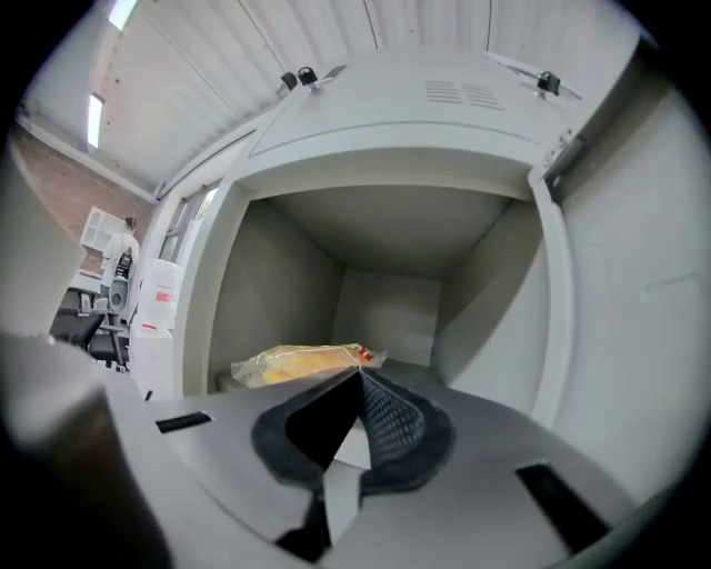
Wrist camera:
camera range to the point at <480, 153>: 3 in
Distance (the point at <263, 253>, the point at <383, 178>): 7 in
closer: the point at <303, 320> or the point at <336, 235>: The point at <336, 235>
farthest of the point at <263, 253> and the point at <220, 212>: The point at <263, 253>
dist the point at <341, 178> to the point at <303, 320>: 11 in
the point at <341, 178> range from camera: 4 in
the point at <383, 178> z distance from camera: 4 in
